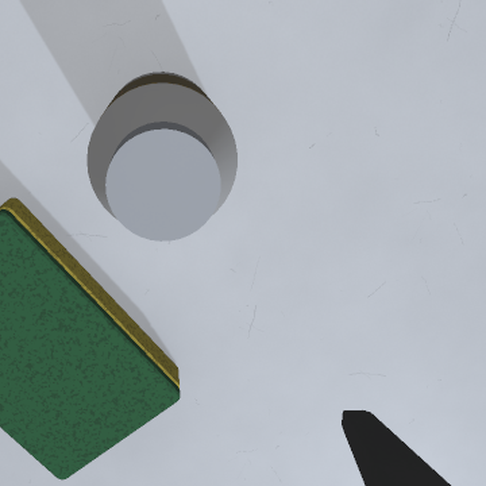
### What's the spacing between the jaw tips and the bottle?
~0.066m

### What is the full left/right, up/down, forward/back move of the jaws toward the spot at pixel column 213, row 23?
Right by 0.022m, up by 0.076m and forward by 0.143m

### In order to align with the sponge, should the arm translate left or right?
Left

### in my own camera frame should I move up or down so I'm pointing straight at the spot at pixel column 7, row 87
Up

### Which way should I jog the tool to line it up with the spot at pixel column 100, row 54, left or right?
Left

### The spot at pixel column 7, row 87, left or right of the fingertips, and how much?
Left by 0.060m

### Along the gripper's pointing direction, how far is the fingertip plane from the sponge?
~0.117m

